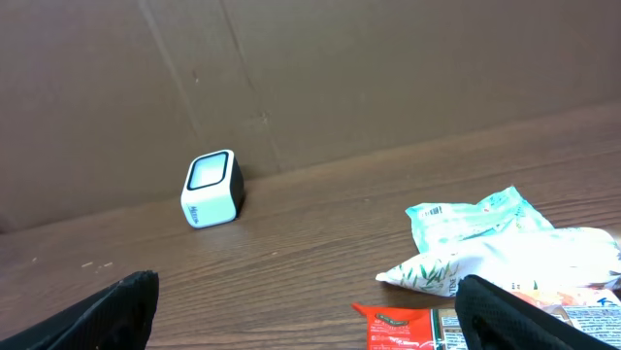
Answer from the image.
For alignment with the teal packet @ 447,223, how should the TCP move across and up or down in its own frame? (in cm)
The alignment correction needed for the teal packet @ 447,223 in the gripper's own frame is 15.0 cm right and 11.8 cm down.
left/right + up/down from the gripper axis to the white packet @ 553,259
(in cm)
The gripper should go 20.5 cm right and 10.2 cm down.
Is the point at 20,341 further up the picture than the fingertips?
No.
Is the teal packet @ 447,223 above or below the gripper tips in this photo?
The teal packet @ 447,223 appears above the gripper tips in the photo.
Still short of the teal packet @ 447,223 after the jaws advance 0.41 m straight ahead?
no
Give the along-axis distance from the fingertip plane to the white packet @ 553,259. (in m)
About 0.138 m, forward only.
